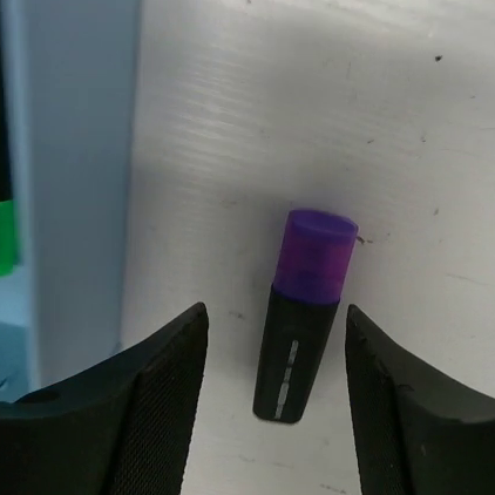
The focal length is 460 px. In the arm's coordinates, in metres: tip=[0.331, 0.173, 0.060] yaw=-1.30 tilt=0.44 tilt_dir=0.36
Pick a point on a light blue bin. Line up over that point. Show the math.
Light blue bin: pixel (78, 151)
Where the gripper would land: (281, 276)
Offset right in the image: about -0.051 m
Offset up in the image: about 0.053 m
Image right, in the arm's axes = (cos(yaw), sin(yaw)) = (cos(-1.30), sin(-1.30)) = (0.267, -0.964)
Image up, in the arm's axes = (-sin(yaw), cos(yaw)) = (0.964, 0.267)
Move = offset right * image right + offset up * image up = -0.051 * (0.267, -0.964) + 0.053 * (0.964, 0.267) = (0.037, 0.063) m
Target = tip + move = (0.331, 0.173) + (0.037, 0.063) = (0.368, 0.236) m
Distance to move = sqrt(0.037^2 + 0.063^2) = 0.073 m
Lined up before moving (within 0.02 m)? 0.073 >= 0.02, so no
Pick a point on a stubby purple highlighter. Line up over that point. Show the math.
Stubby purple highlighter: pixel (300, 321)
Where the gripper would land: (281, 276)
Offset right in the image: about 0.007 m
Offset up in the image: about -0.020 m
Image right, in the arm's axes = (cos(yaw), sin(yaw)) = (cos(-1.30), sin(-1.30)) = (0.267, -0.964)
Image up, in the arm's axes = (-sin(yaw), cos(yaw)) = (0.964, 0.267)
Move = offset right * image right + offset up * image up = 0.007 * (0.267, -0.964) + (-0.020) * (0.964, 0.267) = (-0.017, -0.012) m
Target = tip + move = (0.331, 0.173) + (-0.017, -0.012) = (0.314, 0.161) m
Distance to move = sqrt((-0.017)^2 + (-0.012)^2) = 0.021 m
Lined up before moving (within 0.02 m)? 0.021 >= 0.02, so no
